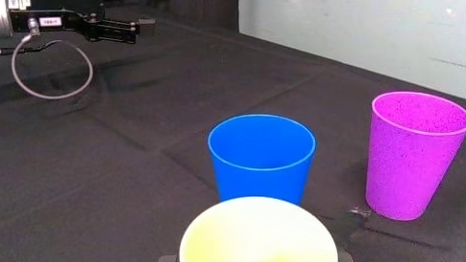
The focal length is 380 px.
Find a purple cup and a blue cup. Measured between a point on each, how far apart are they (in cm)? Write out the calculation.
Purple cup: pixel (412, 162), depth ≈ 24.6 cm
Blue cup: pixel (261, 152), depth ≈ 26.6 cm
Difference across the image ≈ 9.8 cm
Depth difference = 26.6 - 24.6 = 2.0 cm
Distance = sqrt(difference across the image^2 + depth difference^2) = sqrt(9.8^2 + 2.0^2) = 10.0 cm
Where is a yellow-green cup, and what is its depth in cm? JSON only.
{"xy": [259, 257], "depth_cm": 18.3}
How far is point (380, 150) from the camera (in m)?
0.261
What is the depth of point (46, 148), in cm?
37.1
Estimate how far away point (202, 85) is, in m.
0.502
